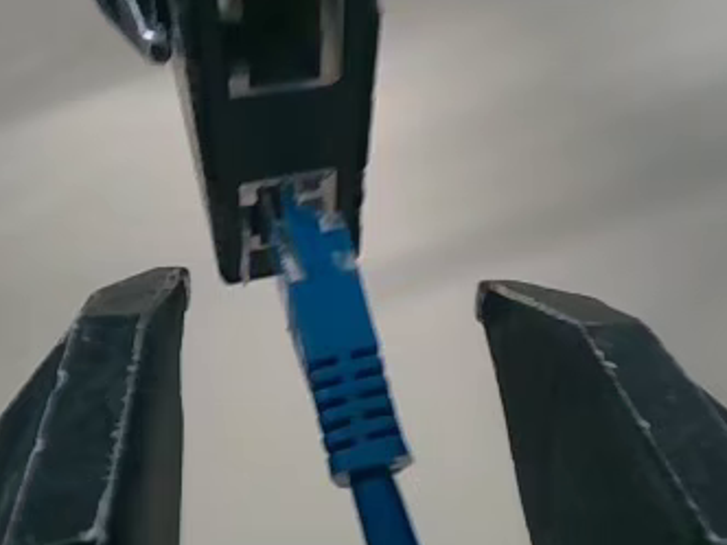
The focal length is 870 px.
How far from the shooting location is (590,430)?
7.7cm

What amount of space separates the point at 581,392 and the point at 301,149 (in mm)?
37

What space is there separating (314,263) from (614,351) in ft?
0.109

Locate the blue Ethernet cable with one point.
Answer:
[347, 381]

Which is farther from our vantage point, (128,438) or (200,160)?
(200,160)

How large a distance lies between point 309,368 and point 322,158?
22 millimetres

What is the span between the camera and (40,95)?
29.2 centimetres

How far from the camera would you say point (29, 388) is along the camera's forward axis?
0.231 feet

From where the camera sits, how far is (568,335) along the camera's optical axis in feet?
0.269

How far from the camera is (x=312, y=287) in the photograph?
94 millimetres

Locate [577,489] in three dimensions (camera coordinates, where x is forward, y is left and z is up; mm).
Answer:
(79, -18, -19)

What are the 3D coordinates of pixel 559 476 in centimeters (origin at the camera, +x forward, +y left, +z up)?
(8.3, -1.8, -1.8)

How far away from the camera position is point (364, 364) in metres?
0.090

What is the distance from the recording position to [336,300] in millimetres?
93

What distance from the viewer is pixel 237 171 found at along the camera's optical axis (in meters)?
0.092

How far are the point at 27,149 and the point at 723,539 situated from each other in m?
0.263
